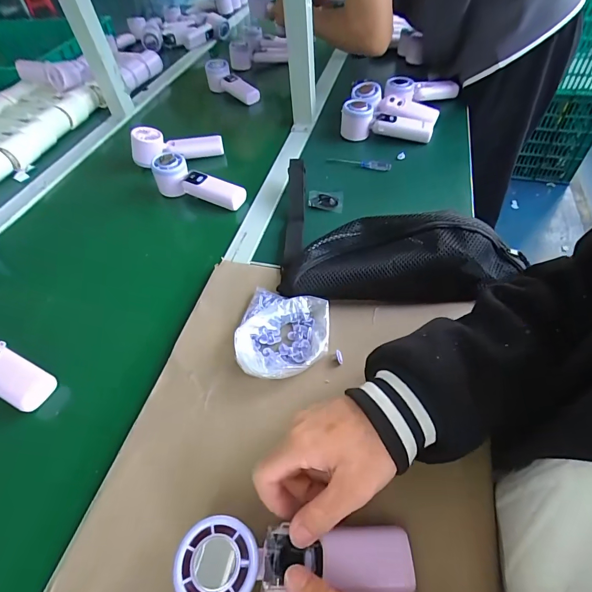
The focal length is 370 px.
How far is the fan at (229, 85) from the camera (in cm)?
88.0
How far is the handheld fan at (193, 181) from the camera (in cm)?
61.3
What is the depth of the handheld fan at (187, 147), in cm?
69.2
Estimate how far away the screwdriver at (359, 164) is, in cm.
65.4
